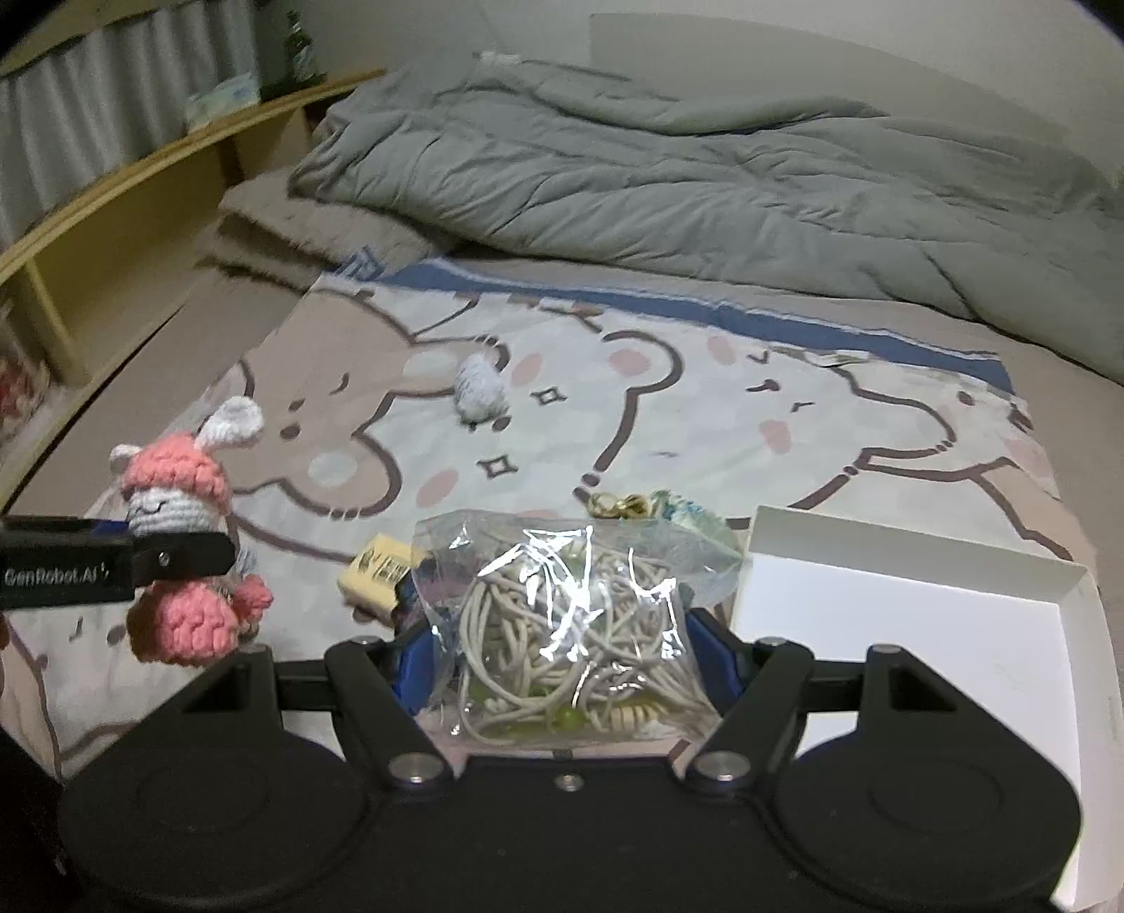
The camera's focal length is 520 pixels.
Suppose a robot drags the pink crocheted doll a little to the right. Relative to the image, is that away from the centre or toward the centre? toward the centre
Would shoving the pink crocheted doll rightward bring it closer to the middle of the picture? yes
